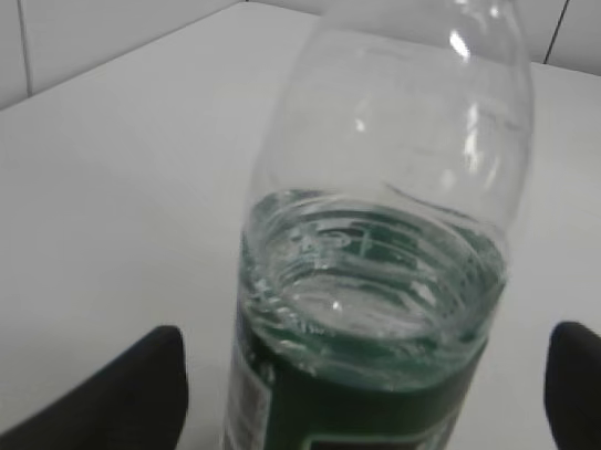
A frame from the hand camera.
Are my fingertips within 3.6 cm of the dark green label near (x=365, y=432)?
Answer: Yes.
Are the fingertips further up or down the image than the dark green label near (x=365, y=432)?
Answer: Up.
